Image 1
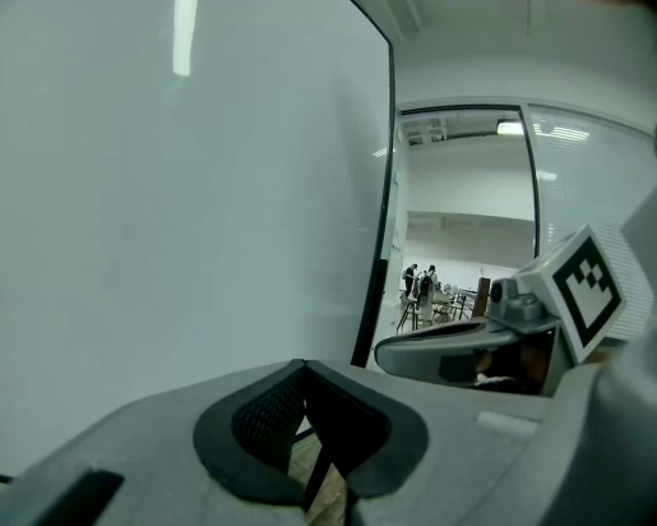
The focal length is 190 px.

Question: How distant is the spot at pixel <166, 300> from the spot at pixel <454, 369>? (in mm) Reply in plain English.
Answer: The direct distance between the spot at pixel <454, 369> and the spot at pixel <166, 300> works out to 238 millimeters.

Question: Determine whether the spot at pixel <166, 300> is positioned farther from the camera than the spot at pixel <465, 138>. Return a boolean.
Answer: False

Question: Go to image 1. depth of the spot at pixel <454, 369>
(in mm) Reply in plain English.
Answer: In camera coordinates, the spot at pixel <454, 369> has a depth of 110 millimeters.

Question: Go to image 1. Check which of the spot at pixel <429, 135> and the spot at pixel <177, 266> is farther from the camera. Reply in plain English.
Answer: Comparing the spot at pixel <429, 135> with the spot at pixel <177, 266>, the object at greater depth is the spot at pixel <429, 135>.

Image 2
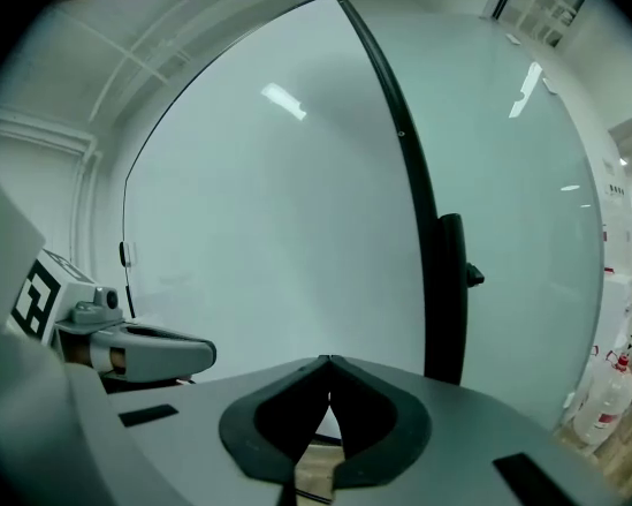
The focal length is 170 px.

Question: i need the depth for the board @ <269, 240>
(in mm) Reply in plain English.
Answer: The camera is separated from the board @ <269, 240> by 284 millimeters.

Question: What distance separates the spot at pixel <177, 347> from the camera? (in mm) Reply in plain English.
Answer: The spot at pixel <177, 347> has a depth from the camera of 106 millimeters.

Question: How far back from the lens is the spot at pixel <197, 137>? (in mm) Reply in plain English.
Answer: Looking through the camera, the spot at pixel <197, 137> is about 326 millimeters away.

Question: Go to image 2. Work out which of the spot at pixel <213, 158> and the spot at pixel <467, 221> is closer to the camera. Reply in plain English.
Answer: In the depth comparison of the spot at pixel <213, 158> and the spot at pixel <467, 221>, the closer one is the spot at pixel <213, 158>.

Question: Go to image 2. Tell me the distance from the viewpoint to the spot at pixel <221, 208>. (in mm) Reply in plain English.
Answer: From the lens, the spot at pixel <221, 208> is about 300 millimeters away.

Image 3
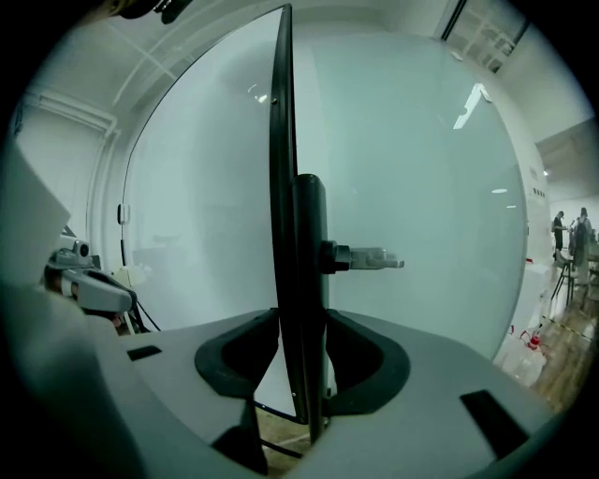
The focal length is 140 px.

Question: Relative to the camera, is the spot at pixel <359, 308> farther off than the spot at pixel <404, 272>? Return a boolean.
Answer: True

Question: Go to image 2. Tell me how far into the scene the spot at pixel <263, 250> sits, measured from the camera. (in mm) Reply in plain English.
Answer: The depth of the spot at pixel <263, 250> is 286 millimeters.

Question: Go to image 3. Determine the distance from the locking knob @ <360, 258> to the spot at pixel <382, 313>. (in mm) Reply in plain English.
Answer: The vector from the locking knob @ <360, 258> to the spot at pixel <382, 313> has a length of 225 millimeters.

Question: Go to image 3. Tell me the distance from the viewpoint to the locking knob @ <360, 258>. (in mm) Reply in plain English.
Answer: The distance between the lens and the locking knob @ <360, 258> is 451 millimeters.

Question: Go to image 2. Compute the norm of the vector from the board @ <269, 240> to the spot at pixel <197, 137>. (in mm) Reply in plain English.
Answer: The board @ <269, 240> and the spot at pixel <197, 137> sit about 320 millimeters from each other.

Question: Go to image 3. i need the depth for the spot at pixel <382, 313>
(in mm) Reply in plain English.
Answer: The z-distance from the camera to the spot at pixel <382, 313> is 433 millimeters.

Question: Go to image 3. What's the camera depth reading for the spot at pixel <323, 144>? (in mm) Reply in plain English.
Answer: The image puts the spot at pixel <323, 144> at a depth of 479 millimeters.

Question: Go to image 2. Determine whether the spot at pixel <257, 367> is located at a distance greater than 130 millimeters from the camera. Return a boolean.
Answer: True

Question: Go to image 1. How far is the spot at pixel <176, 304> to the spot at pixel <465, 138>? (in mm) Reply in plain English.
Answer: Measured in 3D, the distance from the spot at pixel <176, 304> to the spot at pixel <465, 138> is 4199 millimeters.

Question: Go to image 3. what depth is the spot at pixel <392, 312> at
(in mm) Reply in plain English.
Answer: Seen from the camera, the spot at pixel <392, 312> lies at a depth of 418 millimeters.

